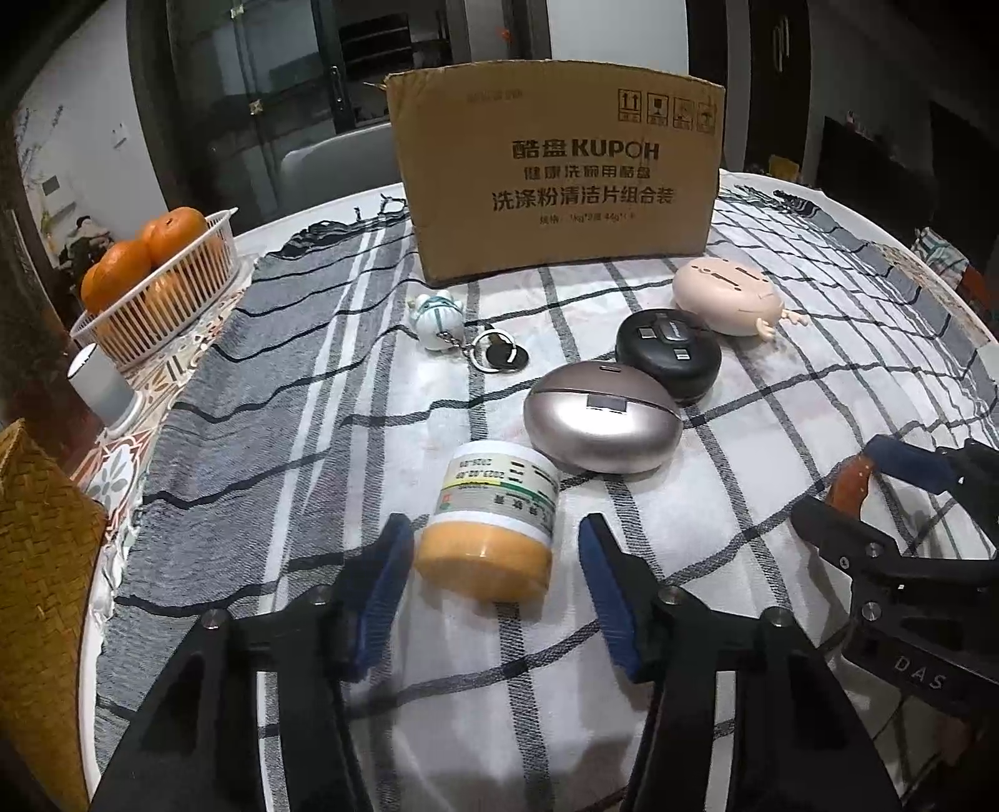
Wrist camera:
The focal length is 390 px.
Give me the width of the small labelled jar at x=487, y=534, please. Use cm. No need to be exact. 3
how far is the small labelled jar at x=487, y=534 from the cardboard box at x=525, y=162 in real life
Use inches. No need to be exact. 8
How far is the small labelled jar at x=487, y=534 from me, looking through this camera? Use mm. 97
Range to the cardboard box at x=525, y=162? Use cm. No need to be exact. 19
